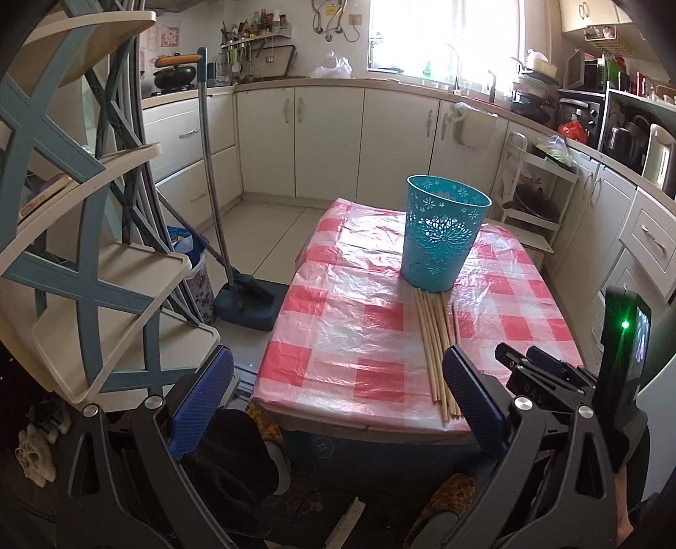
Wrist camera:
The spot at pixel (527,407) is less than 4.8 inches from camera, true? Write 1 for yes and 0 for no.
1
Which one is farther, camera-wise: the spot at pixel (393,155) or the spot at pixel (197,107)? Reply in plain English.
Of the two, the spot at pixel (393,155) and the spot at pixel (197,107), the farther is the spot at pixel (393,155).
If you stretched a string from the spot at pixel (527,407) straight to the spot at pixel (115,311), how long would it be? Reply in plain English.
Between the spot at pixel (527,407) and the spot at pixel (115,311), the distance is 14.9 inches.
How distant is the spot at pixel (197,107) from the spot at pixel (264,100)? Reply in plain English.
The actual distance between the spot at pixel (264,100) and the spot at pixel (197,107) is close to 15.7 inches.
Any idea how far the spot at pixel (549,187) is from the spot at pixel (258,333)? Reply in plain English.
A string stretched from the spot at pixel (549,187) to the spot at pixel (258,333) would measure 62.6 inches.
